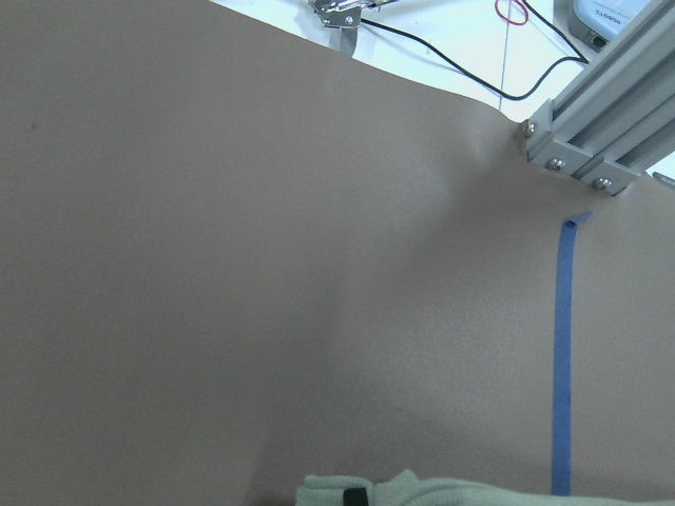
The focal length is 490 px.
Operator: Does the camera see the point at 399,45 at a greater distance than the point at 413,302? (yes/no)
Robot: yes
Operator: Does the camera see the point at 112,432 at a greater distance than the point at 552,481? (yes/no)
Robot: no
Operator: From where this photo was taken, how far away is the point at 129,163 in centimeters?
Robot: 22.8 cm
